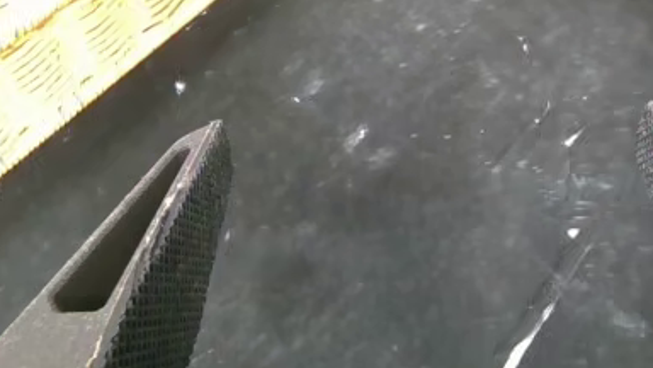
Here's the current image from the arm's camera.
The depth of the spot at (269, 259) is 248 millimeters.
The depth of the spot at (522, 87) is 275 millimeters.
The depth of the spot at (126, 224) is 90 millimeters.
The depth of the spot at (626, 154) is 262 millimeters.
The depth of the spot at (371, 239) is 250 millimeters.
